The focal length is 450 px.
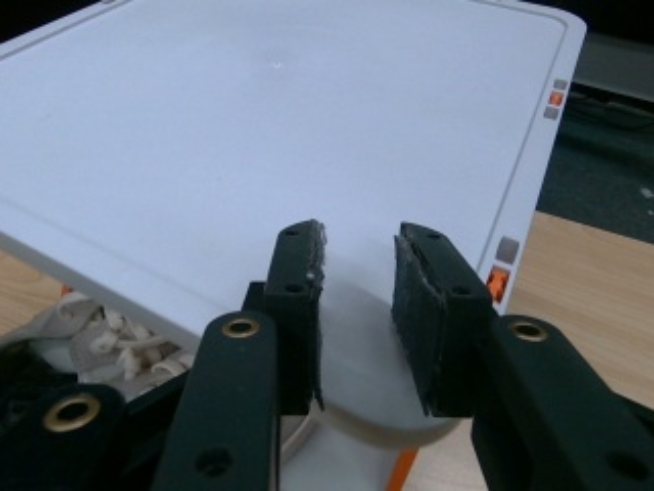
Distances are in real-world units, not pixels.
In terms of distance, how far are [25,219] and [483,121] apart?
162 millimetres

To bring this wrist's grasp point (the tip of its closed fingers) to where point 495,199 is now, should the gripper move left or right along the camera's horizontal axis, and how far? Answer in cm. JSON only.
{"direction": "right", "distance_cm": 4.7}

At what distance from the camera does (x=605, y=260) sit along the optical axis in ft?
1.149

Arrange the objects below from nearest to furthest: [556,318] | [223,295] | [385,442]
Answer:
[385,442]
[223,295]
[556,318]

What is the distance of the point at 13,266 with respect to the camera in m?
0.333

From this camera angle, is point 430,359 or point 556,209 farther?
point 556,209

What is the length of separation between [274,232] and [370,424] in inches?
2.50

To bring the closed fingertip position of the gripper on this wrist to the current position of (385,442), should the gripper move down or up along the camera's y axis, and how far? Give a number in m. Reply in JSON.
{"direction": "down", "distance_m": 0.034}

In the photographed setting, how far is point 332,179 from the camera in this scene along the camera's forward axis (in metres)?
0.150

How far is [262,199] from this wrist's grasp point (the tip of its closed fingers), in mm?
46

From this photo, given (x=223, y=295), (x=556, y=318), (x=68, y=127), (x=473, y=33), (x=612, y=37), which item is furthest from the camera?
(x=612, y=37)

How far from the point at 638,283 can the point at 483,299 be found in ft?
1.117

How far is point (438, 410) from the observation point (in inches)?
3.01

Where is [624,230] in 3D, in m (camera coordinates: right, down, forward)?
(0.852, -0.044, 1.275)

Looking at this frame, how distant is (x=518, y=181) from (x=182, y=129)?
0.121 metres

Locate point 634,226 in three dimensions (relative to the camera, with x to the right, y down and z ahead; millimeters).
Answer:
(891, -56, 1289)

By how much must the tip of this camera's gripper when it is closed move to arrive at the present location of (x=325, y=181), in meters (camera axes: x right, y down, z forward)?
(-0.008, -0.028, 0.036)

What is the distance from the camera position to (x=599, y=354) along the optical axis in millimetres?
294

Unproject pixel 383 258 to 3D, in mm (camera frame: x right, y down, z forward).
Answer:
(16, 4, 127)

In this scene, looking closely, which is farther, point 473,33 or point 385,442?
point 473,33

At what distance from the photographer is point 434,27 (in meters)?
0.235

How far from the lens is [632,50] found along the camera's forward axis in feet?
4.224

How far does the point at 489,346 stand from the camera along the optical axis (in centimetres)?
6.9

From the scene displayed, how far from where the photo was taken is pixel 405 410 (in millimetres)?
85

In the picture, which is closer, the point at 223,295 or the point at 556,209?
the point at 223,295

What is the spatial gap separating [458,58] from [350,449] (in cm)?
20.8

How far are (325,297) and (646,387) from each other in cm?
27.1
